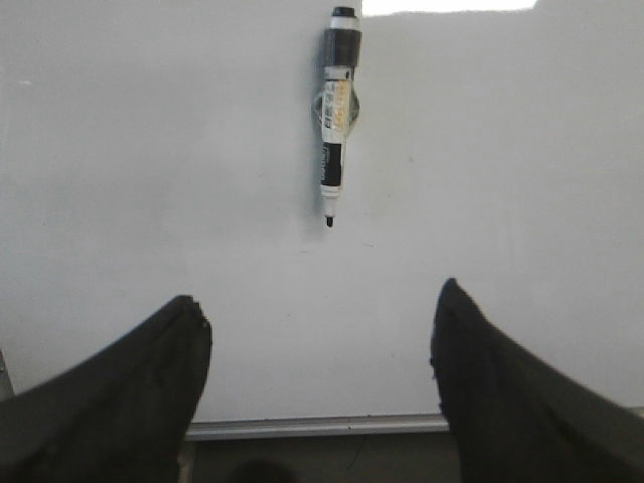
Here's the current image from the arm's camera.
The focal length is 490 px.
How far off is the spot at pixel (581, 311) from whoever took this picture (m)?
The camera is 0.38 m from the spot at pixel (581, 311).

Work out how far the spot at pixel (120, 207) is from the camera's viewpoint. I need it in m.
It's 0.35 m away.

How far does the spot at pixel (297, 161) lie from the point of view of this shot (m)?
About 0.34 m.

The spot at pixel (626, 106) or the spot at pixel (399, 335): which one is farther away from the camera?
The spot at pixel (399, 335) is the farther one.

